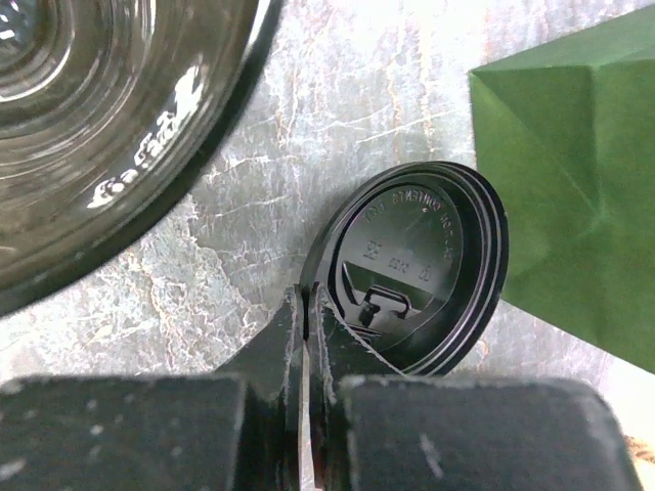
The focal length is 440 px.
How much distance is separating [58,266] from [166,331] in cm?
4.1

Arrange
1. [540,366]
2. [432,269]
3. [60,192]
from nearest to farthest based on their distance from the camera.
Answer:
[60,192]
[432,269]
[540,366]

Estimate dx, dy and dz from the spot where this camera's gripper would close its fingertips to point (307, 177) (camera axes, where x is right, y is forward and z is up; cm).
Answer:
(0.0, 1.1, 4.2)

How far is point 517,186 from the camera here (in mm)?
184

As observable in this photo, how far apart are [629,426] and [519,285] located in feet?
0.85

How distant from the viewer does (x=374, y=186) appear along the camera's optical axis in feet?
0.48

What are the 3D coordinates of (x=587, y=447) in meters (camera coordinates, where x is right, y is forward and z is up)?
(0.018, 0.031, -0.014)

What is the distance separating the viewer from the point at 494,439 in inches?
1.23

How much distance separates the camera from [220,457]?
0.099 feet

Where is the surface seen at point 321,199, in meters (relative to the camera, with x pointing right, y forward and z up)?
(-0.002, 0.165, 0.017)

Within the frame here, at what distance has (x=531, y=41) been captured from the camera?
0.633 ft

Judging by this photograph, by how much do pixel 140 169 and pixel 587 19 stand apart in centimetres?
20.7

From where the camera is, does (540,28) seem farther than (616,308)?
Yes

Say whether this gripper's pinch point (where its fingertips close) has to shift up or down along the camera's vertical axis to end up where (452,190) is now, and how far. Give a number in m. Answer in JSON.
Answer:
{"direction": "up", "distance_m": 0.038}

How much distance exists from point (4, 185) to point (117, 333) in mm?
56

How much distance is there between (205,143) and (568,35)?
0.560ft

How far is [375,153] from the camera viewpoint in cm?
17.1

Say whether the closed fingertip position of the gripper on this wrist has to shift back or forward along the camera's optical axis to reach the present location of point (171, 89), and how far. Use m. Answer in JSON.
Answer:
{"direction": "back", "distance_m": 0.020}

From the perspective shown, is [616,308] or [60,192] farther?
[616,308]

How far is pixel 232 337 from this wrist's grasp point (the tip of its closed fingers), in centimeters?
3.6

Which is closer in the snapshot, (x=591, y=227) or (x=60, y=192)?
(x=60, y=192)

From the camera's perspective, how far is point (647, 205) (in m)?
0.14

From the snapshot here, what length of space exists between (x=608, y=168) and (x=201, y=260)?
0.453ft

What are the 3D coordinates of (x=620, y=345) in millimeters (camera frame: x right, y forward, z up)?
(111, 170, -38)

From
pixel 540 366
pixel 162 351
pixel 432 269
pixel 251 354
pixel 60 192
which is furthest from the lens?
pixel 540 366

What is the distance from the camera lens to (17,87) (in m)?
0.11

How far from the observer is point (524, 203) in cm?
18.3
